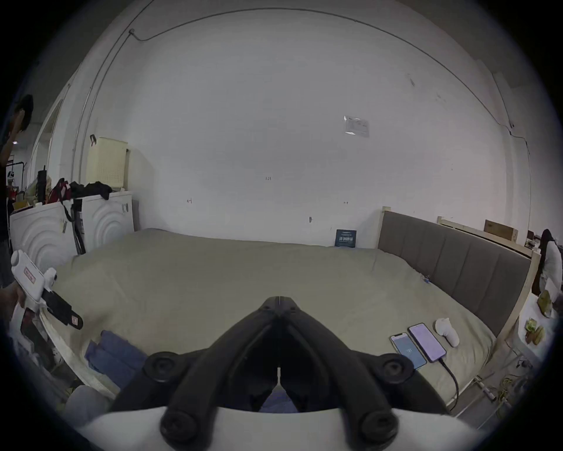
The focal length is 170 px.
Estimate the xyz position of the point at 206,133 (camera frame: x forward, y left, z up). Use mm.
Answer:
(1117, 597, 735)

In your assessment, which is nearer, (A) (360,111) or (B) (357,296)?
(B) (357,296)

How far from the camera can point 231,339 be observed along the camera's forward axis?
2.46 inches

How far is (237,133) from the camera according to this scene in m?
1.123

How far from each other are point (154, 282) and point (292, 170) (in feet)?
3.577

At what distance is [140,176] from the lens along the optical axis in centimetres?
116.7

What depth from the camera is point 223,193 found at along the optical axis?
1.213 m

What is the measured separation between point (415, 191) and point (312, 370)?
1.725 meters

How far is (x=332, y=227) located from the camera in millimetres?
1266

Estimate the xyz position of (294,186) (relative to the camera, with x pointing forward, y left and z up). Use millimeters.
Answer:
(1207, -94, 287)

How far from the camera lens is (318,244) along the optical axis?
1293 millimetres

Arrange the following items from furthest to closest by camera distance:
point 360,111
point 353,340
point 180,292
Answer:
point 360,111, point 180,292, point 353,340

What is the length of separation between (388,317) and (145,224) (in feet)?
6.221

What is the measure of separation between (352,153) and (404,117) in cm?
76.6

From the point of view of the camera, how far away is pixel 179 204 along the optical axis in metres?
1.226

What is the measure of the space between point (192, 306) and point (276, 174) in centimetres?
100.6

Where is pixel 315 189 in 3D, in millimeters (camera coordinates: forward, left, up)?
(1210, -258, 271)

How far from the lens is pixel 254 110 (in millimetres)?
1086

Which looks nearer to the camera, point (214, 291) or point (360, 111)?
point (214, 291)

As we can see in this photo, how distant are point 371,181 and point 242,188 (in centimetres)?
101.7

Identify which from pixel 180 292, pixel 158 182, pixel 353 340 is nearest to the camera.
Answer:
pixel 353 340

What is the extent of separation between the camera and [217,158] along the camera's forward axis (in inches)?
45.65
